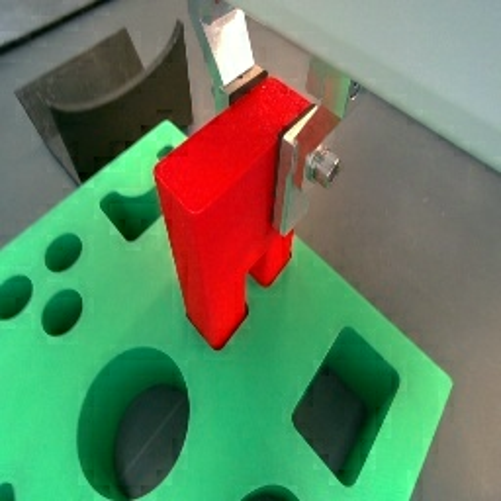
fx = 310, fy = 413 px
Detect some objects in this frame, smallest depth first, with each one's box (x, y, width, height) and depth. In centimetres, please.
green shape sorting board: [0, 123, 452, 378], 16.8 cm
black curved plastic part: [114, 386, 76, 113], 19.0 cm
black curved plastic part: [16, 22, 176, 160], 23.4 cm

